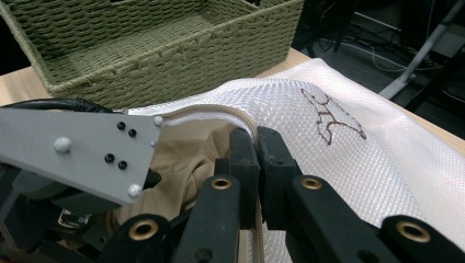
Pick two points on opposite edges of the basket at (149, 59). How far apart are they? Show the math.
True span ≈ 38.0 cm
Opposite edges: (26, 54), (286, 54)
Span in pixels = 286 - 26 = 260 px
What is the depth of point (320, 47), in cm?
170.2
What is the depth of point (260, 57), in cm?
39.9
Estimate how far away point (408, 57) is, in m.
1.625
